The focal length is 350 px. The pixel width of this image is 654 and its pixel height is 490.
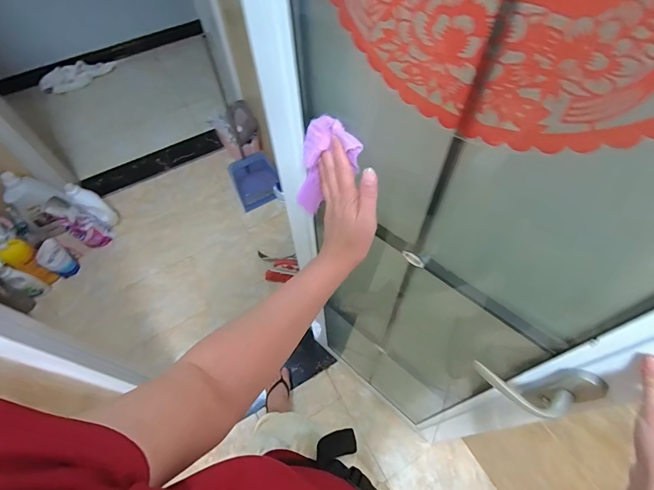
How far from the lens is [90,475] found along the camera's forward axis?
174 mm

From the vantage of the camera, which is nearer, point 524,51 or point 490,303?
point 524,51

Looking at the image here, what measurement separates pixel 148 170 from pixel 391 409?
1644 mm

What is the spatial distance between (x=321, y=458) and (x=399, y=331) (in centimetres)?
105.9

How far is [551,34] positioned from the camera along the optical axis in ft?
0.693

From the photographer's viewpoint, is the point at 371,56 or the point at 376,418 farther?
the point at 376,418

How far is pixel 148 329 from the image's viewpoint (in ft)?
4.702

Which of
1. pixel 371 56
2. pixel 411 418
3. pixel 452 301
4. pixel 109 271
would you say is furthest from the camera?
pixel 109 271

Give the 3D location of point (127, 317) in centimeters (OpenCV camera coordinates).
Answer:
(-83.0, 30.1, 144.7)

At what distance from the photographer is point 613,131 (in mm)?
221

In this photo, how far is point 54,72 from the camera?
2144 millimetres

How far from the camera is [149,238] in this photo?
1.620 m

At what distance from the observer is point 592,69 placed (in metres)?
0.208

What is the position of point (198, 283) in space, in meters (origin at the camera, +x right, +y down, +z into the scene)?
(-0.566, 0.169, 1.535)

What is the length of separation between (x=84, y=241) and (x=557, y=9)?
5.893 ft

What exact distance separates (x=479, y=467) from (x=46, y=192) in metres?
1.978

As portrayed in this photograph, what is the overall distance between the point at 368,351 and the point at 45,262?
4.463 ft

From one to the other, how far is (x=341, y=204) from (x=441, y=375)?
1.178 meters

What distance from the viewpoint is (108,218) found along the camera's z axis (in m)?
1.657

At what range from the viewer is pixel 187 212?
5.542 ft

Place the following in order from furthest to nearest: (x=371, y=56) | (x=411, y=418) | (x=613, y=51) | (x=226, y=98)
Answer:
(x=226, y=98) → (x=411, y=418) → (x=371, y=56) → (x=613, y=51)

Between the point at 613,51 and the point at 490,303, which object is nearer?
the point at 613,51

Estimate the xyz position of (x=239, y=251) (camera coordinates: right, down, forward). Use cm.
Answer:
(-40.3, 3.1, 160.5)
